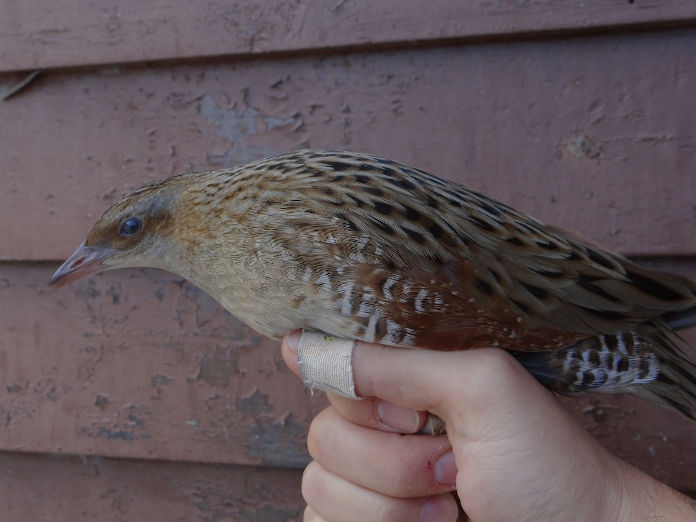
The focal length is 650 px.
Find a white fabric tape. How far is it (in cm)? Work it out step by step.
Pixel: (327, 363)
Opposite edges: (303, 330), (358, 399)
Apparent size = sqrt((358 - 303)^2 + (399 - 330)^2) = 88 px
Actual size: about 3.0 cm
Distance from the camera = focal length * actual size / apparent size = 650 * 3.0 / 88 = 22.2 cm
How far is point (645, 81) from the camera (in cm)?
27.8
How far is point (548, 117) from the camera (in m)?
0.286
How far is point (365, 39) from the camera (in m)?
0.288
